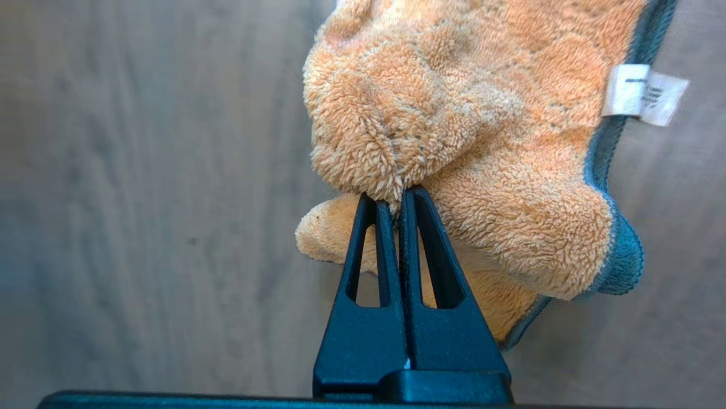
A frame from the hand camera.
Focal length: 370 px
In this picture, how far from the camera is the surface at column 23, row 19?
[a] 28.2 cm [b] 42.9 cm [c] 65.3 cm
[a] 28.2 cm
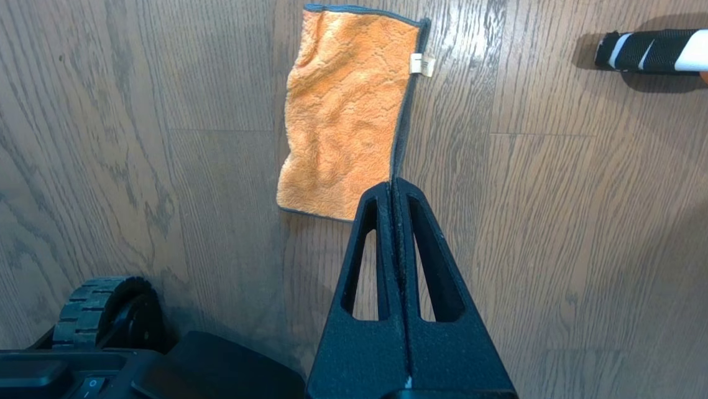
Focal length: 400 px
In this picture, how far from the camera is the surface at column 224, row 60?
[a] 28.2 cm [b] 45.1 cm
[b] 45.1 cm
